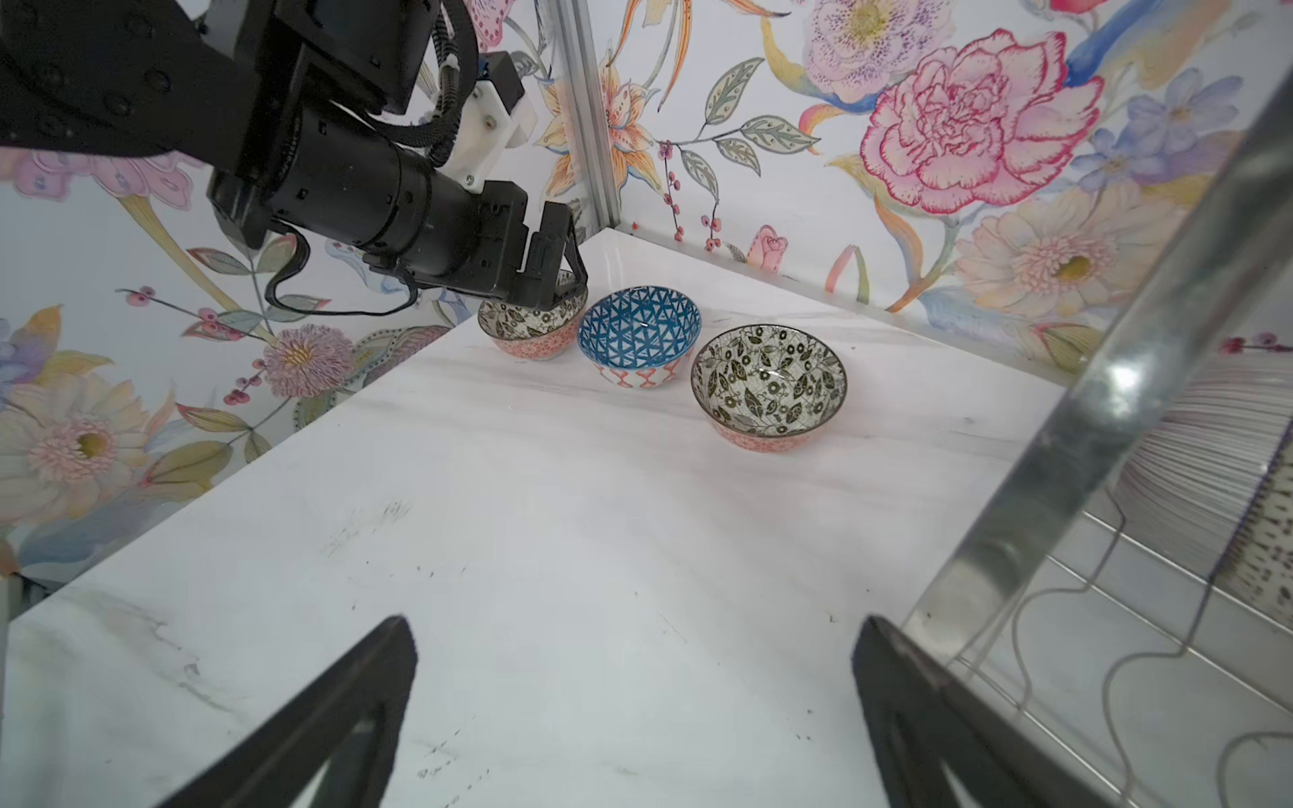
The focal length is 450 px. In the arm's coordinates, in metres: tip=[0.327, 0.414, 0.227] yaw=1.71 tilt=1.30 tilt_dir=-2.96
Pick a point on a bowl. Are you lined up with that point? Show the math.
Bowl: at (640, 332)
Spot straight below the gripper: (682, 800)
Offset right in the picture ~ -0.010 m
Offset up in the picture ~ 0.348 m
Picture right, in the arm's axes = (cos(yaw), sin(yaw)) = (cos(1.71), sin(1.71)) = (-0.139, 0.990)
Picture up, in the arm's axes = (-sin(yaw), cos(yaw)) = (-0.990, -0.139)
Move = offset right * picture right + offset up * picture up = -0.010 * (-0.139, 0.990) + 0.348 * (-0.990, -0.139) = (-0.343, -0.058) m
New position = tip + move = (0.327, 0.414) + (-0.343, -0.058) = (-0.016, 0.356) m
Distance to move = sqrt((-0.343)**2 + (-0.058)**2) = 0.348 m
Lined up (within 0.02 m)? 0.348 >= 0.02, so no
